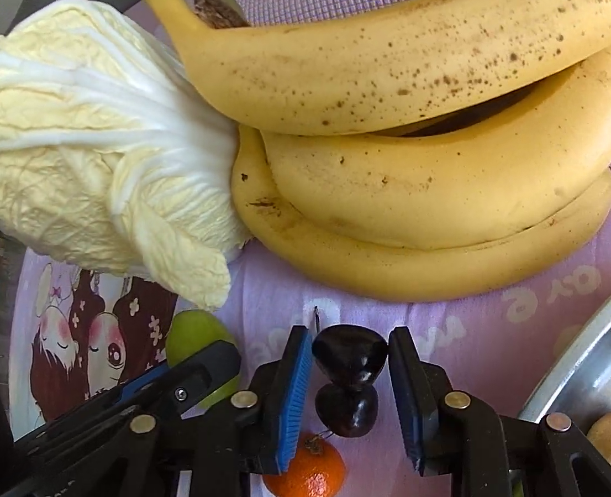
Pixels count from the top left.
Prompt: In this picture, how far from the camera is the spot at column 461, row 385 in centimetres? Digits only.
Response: 12.5

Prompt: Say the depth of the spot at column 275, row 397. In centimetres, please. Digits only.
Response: 8.5

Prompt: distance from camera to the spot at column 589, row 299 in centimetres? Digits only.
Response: 10.5

